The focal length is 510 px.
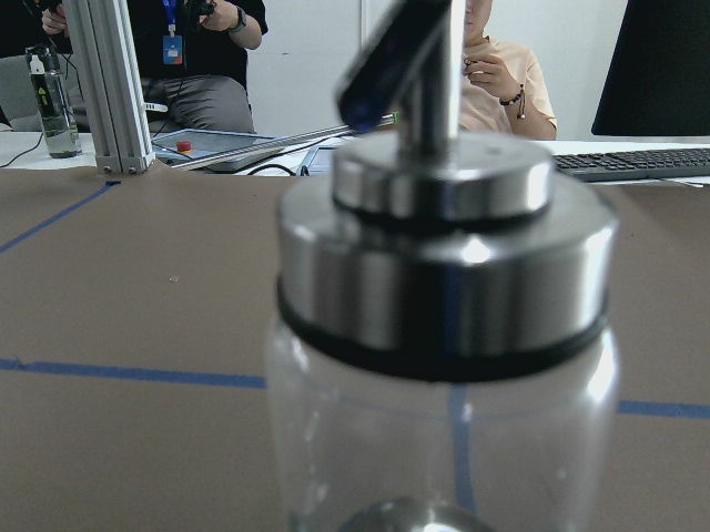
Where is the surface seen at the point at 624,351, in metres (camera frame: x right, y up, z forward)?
(0.167, -0.055, 0.320)

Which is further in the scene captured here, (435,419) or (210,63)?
(210,63)

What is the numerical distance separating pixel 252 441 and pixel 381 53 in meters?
0.188

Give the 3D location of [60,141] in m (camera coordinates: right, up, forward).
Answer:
(-0.663, 0.276, 1.146)

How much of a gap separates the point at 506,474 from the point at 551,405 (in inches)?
1.66

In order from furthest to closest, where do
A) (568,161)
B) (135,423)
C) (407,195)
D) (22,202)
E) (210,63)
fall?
(210,63)
(568,161)
(22,202)
(135,423)
(407,195)

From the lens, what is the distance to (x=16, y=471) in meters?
0.237

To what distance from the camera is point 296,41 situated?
2.345m

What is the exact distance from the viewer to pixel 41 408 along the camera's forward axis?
0.276 metres

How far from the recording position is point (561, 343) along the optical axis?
22.4 centimetres

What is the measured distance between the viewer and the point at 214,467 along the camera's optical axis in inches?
9.45

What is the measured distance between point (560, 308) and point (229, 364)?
0.194 meters

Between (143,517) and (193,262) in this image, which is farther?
(193,262)

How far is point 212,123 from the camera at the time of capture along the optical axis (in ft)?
4.614

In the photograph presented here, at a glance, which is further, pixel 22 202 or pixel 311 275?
pixel 22 202

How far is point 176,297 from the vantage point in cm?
38.2

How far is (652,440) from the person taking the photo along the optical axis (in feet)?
0.832

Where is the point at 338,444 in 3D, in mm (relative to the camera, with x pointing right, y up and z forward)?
(-7, -74, 211)

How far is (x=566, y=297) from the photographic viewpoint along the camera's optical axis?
0.215 m

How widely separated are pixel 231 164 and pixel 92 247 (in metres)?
0.577

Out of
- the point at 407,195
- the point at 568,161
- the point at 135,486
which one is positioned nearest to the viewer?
the point at 407,195

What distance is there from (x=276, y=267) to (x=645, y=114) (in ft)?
1.853

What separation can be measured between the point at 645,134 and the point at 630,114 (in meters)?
0.040
